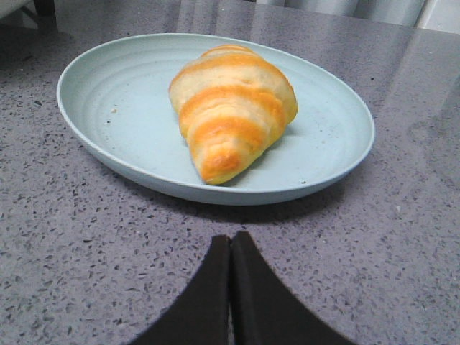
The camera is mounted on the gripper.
What is the vertical displacement of the bread from the gripper axis in the end effector's frame?
1.3 inches up

